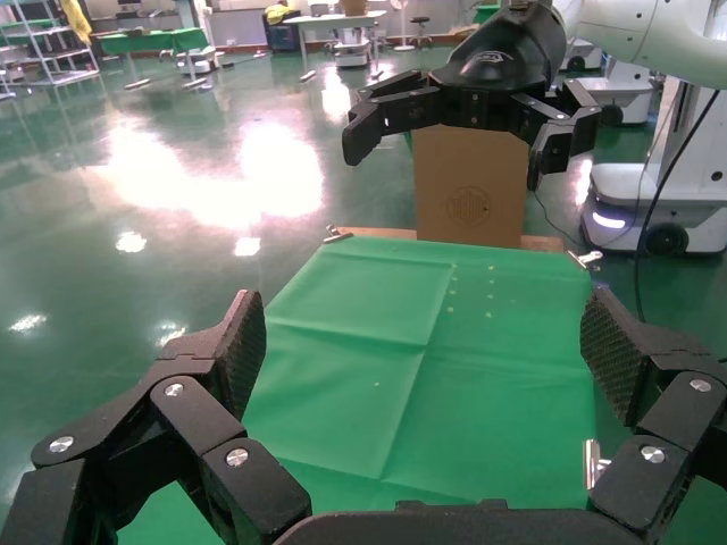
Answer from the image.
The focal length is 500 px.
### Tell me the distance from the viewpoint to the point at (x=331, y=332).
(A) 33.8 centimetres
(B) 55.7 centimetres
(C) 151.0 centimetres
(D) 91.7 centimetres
D

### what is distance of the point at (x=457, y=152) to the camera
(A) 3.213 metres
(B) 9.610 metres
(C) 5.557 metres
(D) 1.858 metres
D

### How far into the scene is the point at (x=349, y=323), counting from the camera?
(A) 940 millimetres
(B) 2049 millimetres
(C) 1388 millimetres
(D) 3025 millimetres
A

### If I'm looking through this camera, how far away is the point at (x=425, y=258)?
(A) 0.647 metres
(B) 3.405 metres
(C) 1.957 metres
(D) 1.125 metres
D

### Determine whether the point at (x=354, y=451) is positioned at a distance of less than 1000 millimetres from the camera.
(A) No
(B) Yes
B

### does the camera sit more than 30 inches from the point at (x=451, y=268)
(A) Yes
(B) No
A

